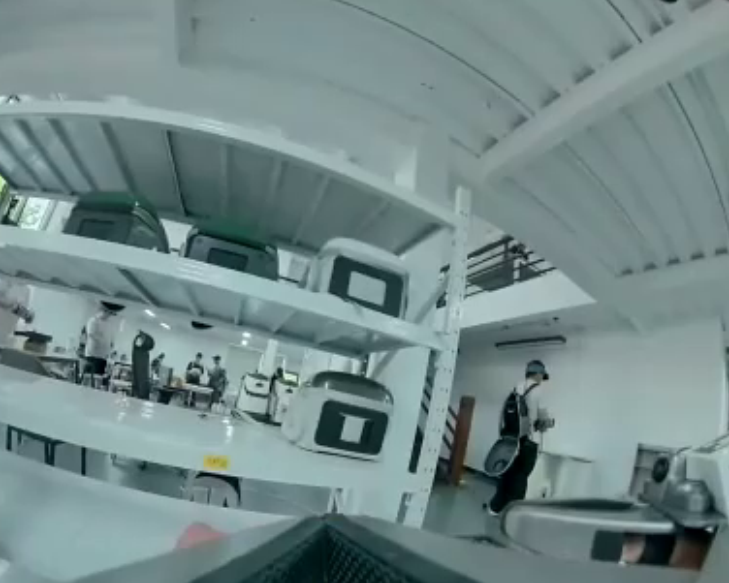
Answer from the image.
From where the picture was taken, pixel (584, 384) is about 3.41 m away.
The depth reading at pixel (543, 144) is 1.53 m.
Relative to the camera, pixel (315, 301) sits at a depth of 0.72 m.
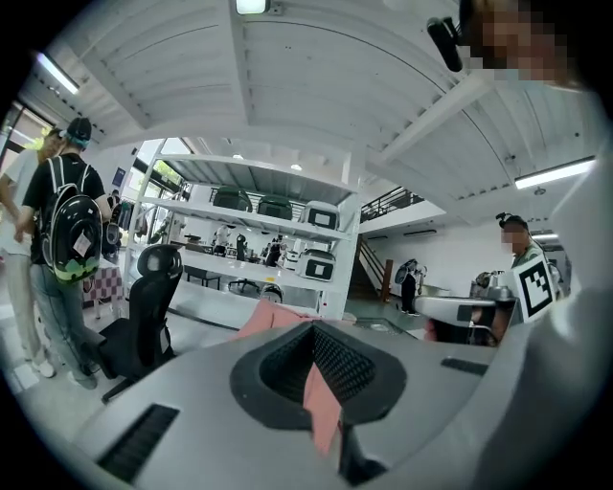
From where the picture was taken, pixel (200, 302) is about 1.03 m away.
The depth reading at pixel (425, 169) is 1.80 m.
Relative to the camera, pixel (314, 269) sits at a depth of 1.21 m.
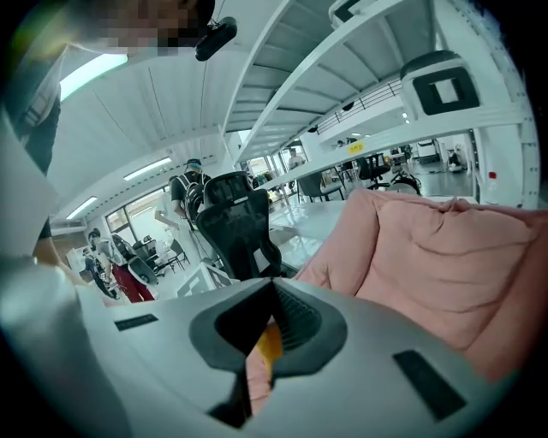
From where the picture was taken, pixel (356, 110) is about 3.66 m away.
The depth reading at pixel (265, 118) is 0.70 m.
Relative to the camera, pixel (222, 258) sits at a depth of 0.75 m.
